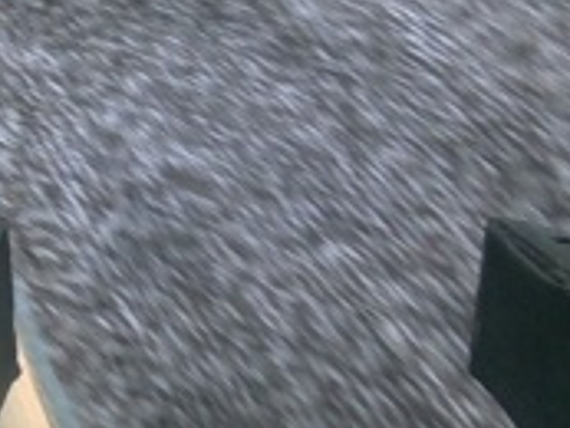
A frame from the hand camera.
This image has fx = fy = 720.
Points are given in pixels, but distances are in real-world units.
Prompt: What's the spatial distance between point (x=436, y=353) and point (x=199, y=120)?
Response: Approximately 7.5 centimetres.

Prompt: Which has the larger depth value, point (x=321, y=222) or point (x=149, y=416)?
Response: Point (x=321, y=222).

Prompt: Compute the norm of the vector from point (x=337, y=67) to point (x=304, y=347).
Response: Approximately 7.3 centimetres.

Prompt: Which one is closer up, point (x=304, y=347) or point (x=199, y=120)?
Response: Point (x=304, y=347).

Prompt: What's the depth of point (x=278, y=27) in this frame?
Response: Approximately 18.6 centimetres.

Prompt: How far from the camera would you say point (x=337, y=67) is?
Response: Approximately 17.8 centimetres.

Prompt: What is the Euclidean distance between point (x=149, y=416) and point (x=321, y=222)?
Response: Approximately 5.4 centimetres.

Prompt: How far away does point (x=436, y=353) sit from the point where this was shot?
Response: Approximately 13.9 centimetres.

